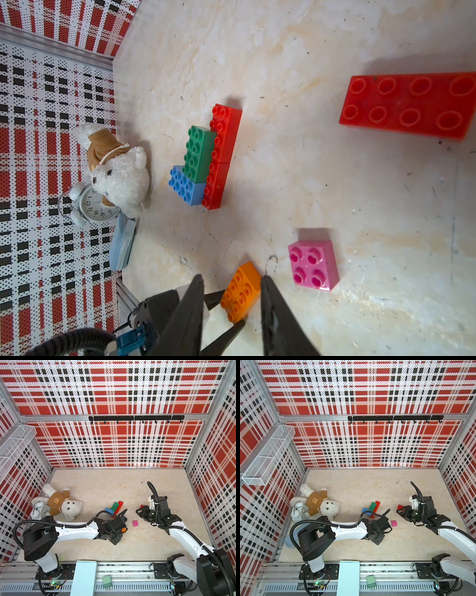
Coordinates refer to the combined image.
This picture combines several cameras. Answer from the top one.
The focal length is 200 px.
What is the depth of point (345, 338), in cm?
16.7
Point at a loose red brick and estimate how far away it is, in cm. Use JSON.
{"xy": [412, 104], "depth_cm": 12.0}
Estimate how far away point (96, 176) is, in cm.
42.4
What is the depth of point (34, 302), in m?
0.583
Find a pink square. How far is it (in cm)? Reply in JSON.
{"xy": [312, 264], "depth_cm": 16.3}
